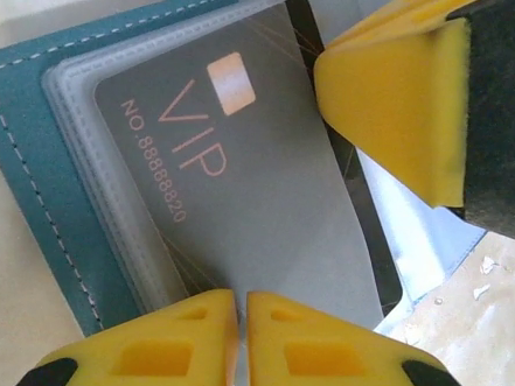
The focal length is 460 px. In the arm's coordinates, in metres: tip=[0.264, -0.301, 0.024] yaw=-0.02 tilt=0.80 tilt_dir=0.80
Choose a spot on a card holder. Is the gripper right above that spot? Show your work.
Card holder: at (20, 168)
Going straight down, the gripper lands at: (208, 302)
Gap right in the image ≈ -0.042 m
Gap up in the image ≈ 0.028 m
Image right, in the arm's axes = (cos(yaw), sin(yaw)) = (cos(-0.02), sin(-0.02)) = (1.000, -0.020)
Image up, in the arm's axes = (-sin(yaw), cos(yaw)) = (0.020, 1.000)
Move = gap right × image right + gap up × image up = -0.042 × (1.000, -0.020) + 0.028 × (0.020, 1.000) = (-0.041, 0.029) m
Target = tip + move = (0.264, -0.301) + (-0.041, 0.029) = (0.223, -0.272) m
Length of the move = √((-0.041)² + 0.029²) = 0.050 m
Lined up (within 0.02 m)? 0.050 ≥ 0.02, so no
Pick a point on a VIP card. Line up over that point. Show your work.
VIP card: at (253, 201)
Going straight down, the gripper lands at: (208, 302)
Gap right in the image ≈ 0.003 m
Gap up in the image ≈ 0.023 m
Image right, in the arm's axes = (cos(yaw), sin(yaw)) = (cos(-0.02), sin(-0.02)) = (1.000, -0.020)
Image up, in the arm's axes = (-sin(yaw), cos(yaw)) = (0.020, 1.000)
Move = gap right × image right + gap up × image up = 0.003 × (1.000, -0.020) + 0.023 × (0.020, 1.000) = (0.003, 0.023) m
Target = tip + move = (0.264, -0.301) + (0.003, 0.023) = (0.267, -0.278) m
Length of the move = √(0.003² + 0.023²) = 0.023 m
Lined up before moving (within 0.02 m)? 0.023 ≥ 0.02, so no
